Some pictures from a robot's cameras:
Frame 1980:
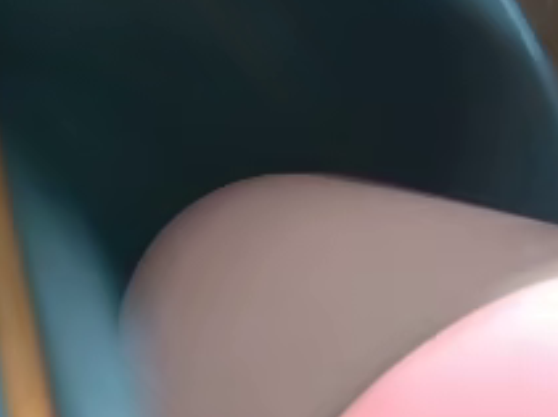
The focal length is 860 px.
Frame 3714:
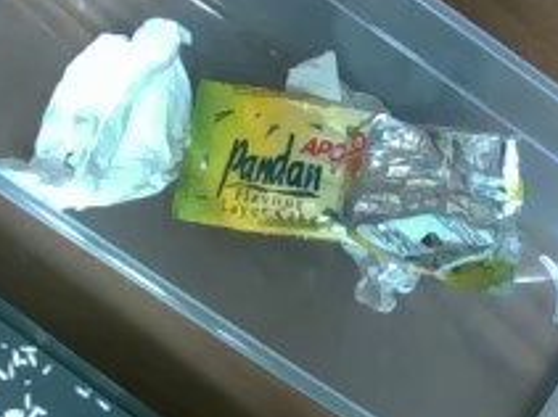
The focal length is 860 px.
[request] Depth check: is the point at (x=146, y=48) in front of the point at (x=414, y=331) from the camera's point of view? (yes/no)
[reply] yes
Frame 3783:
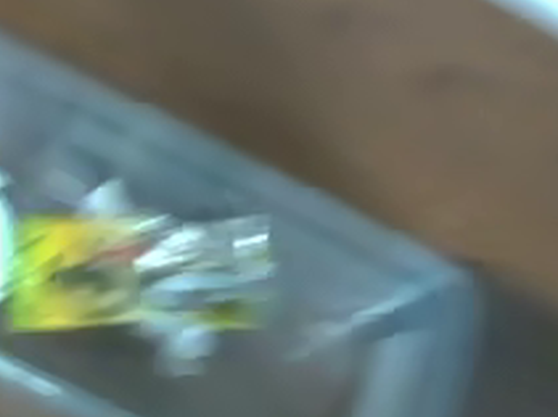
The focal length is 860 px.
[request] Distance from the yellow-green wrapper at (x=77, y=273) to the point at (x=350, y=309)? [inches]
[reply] around 6.0 in
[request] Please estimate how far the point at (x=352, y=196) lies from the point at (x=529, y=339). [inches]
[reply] around 5.4 in
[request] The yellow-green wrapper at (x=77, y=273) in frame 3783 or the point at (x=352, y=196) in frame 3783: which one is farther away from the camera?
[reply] the point at (x=352, y=196) in frame 3783
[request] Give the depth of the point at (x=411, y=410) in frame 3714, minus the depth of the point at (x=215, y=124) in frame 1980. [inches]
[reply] 8.8 in
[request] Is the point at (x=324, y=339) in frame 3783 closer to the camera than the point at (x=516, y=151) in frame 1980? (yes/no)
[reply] no
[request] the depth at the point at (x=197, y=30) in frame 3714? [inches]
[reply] around 14.7 in
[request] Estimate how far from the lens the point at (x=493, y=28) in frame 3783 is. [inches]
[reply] around 24.4 in
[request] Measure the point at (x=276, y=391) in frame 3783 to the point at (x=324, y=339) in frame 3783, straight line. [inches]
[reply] around 1.7 in
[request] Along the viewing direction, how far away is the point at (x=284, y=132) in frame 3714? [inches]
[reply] around 13.1 in
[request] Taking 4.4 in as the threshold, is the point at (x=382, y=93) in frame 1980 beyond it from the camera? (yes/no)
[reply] yes
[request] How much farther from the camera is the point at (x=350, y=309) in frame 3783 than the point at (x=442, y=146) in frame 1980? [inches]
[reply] 12.7 in
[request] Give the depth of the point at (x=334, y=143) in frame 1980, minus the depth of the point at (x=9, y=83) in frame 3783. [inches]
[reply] -9.4 in
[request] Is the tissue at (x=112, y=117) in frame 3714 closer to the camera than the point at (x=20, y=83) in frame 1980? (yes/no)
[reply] no
